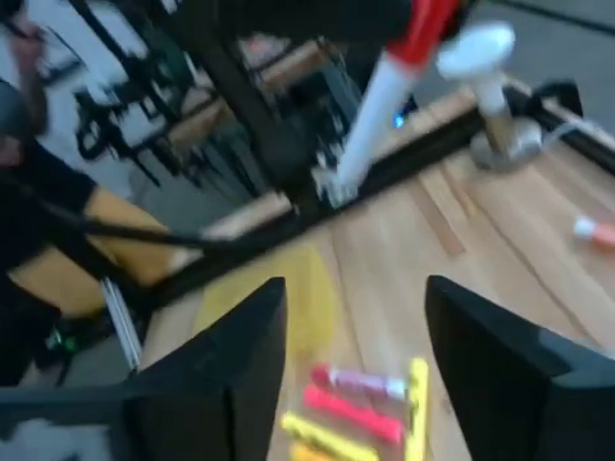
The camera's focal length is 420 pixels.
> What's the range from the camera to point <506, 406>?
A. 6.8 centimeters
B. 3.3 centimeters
A.
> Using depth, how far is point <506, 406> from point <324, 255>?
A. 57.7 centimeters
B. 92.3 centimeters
A.
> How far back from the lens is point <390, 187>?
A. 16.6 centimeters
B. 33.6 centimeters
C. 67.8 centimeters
C.
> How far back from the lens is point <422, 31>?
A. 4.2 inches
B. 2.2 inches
A.
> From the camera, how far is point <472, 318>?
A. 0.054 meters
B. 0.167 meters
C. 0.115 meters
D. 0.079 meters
D.
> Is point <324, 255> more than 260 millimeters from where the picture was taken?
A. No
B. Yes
B.
